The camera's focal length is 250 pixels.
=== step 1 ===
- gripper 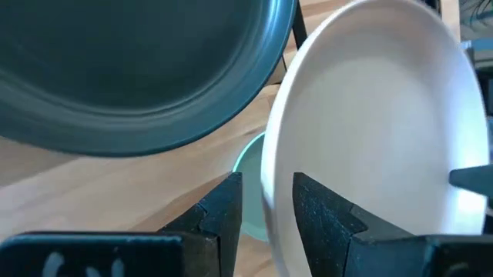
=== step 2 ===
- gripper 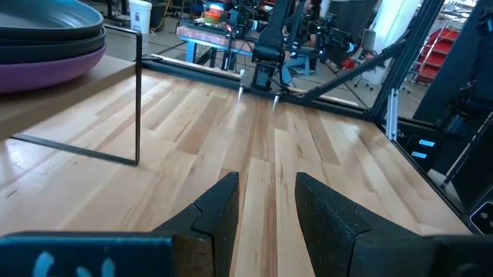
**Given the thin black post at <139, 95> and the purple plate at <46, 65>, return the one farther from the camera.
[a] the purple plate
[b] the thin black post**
b

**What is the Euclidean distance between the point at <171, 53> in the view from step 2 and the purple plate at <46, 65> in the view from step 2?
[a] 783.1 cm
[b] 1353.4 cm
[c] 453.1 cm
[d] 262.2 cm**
d

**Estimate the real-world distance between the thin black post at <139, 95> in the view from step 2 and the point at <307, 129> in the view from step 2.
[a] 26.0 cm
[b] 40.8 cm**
b

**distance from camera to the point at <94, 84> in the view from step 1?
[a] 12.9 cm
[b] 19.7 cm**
a

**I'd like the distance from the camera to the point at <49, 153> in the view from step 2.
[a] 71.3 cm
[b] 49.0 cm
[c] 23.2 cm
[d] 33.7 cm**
d

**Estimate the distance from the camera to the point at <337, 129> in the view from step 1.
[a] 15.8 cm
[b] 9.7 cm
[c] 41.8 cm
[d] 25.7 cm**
a

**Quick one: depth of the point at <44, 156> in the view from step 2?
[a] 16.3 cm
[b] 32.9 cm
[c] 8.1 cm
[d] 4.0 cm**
b

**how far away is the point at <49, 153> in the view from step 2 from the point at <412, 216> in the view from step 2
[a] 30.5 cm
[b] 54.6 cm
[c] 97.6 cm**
b

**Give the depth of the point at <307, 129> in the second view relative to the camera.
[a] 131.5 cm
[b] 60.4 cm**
b

